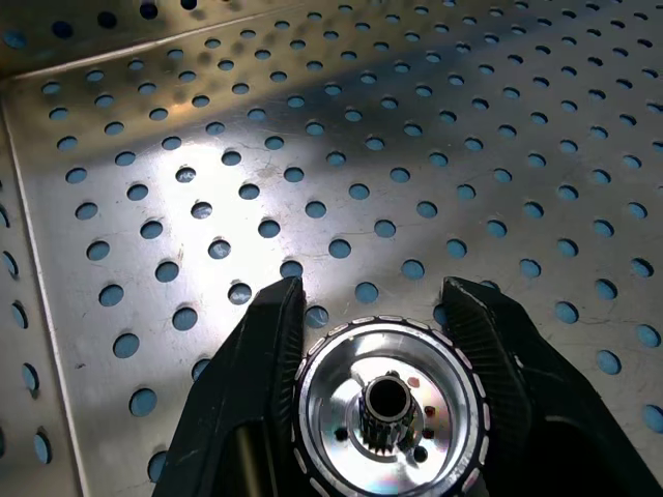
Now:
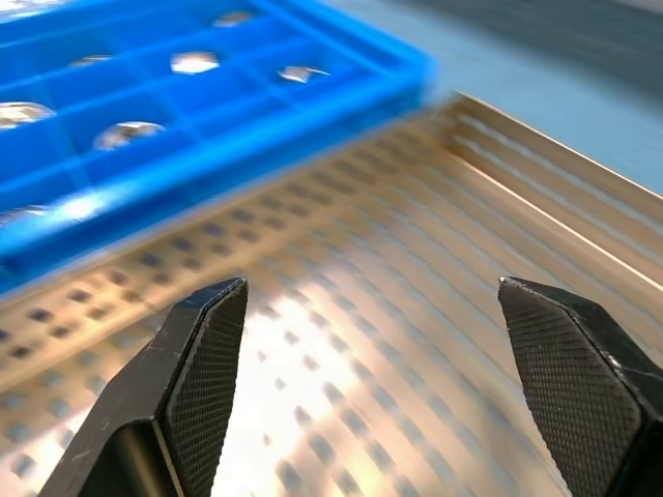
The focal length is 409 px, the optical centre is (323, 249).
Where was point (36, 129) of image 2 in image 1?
out of view
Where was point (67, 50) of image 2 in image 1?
out of view
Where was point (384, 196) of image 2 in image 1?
out of view
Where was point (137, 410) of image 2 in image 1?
on the gripper
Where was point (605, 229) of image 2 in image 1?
out of view
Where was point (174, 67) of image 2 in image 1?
out of view
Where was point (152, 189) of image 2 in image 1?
out of view
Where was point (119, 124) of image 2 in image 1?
out of view
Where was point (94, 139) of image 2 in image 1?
out of view
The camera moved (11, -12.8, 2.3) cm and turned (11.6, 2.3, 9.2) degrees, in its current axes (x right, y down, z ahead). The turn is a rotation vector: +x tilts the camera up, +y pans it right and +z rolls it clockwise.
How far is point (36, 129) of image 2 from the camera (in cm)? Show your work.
Match in image 1: out of view, so can't triangulate
Depth by eye ≈ 22.5 cm
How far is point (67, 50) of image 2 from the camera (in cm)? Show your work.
Match in image 1: out of view, so can't triangulate
Depth by eye ≈ 29.0 cm
